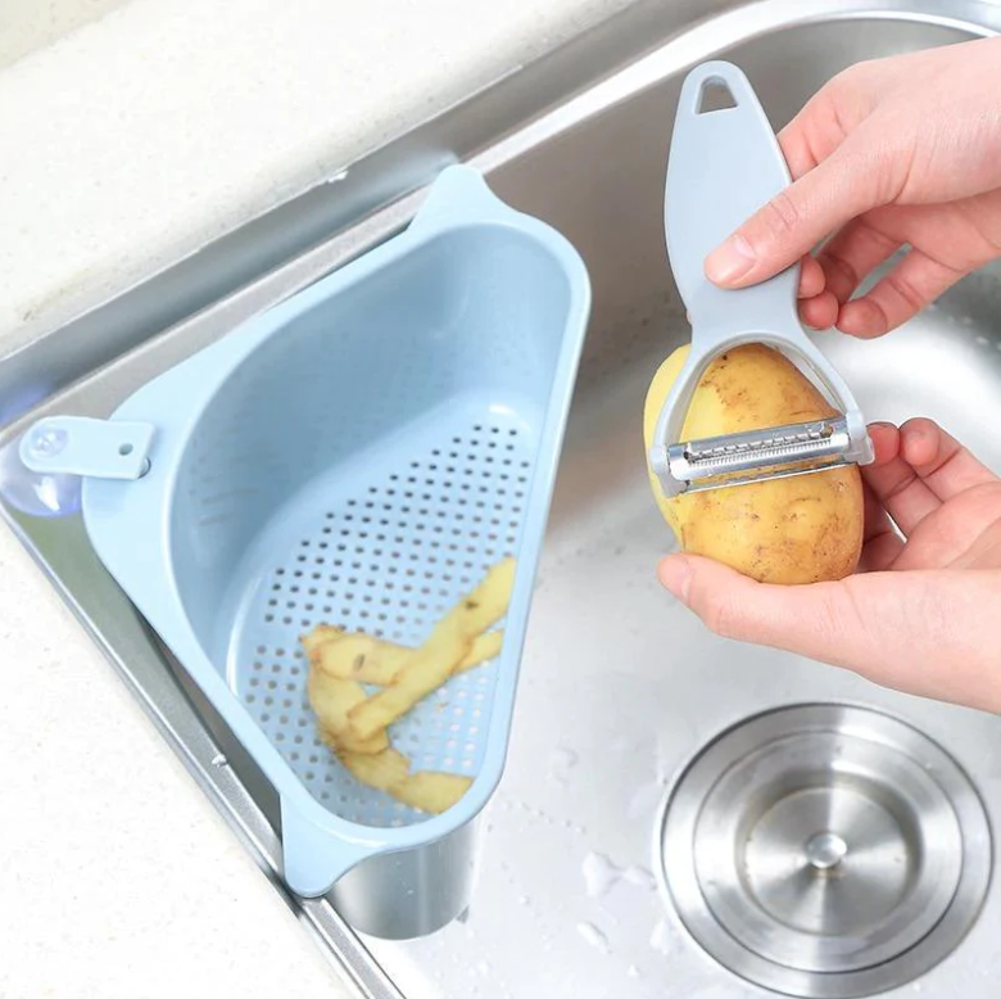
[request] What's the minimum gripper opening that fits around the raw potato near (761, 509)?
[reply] 6.3 centimeters
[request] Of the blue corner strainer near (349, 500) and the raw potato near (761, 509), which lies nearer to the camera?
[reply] the raw potato
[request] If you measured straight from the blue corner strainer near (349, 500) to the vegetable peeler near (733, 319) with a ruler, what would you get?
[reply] 18.2 centimeters
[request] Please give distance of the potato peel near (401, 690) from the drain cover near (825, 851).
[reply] 17.5 centimeters
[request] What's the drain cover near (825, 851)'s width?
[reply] 12.5 centimeters
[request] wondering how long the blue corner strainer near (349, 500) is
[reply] 26.3 centimeters
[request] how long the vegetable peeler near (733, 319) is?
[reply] 13.7 centimeters
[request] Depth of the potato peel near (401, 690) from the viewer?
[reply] 70.6 centimeters
